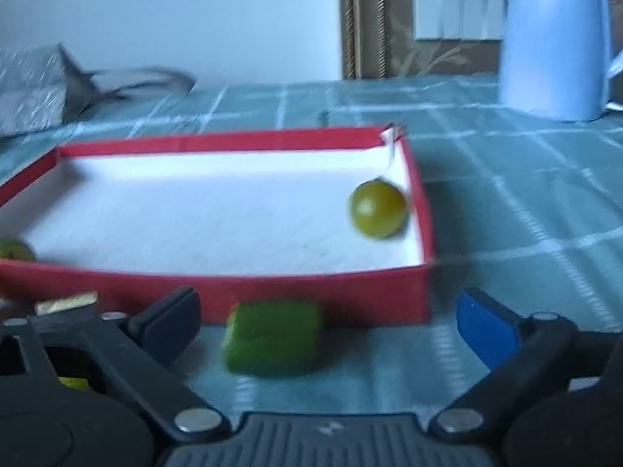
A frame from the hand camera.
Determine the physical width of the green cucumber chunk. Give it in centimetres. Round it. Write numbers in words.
Four centimetres.

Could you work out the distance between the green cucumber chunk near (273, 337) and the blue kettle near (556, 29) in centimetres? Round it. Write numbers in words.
Forty-eight centimetres.

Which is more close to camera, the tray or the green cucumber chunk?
The green cucumber chunk.

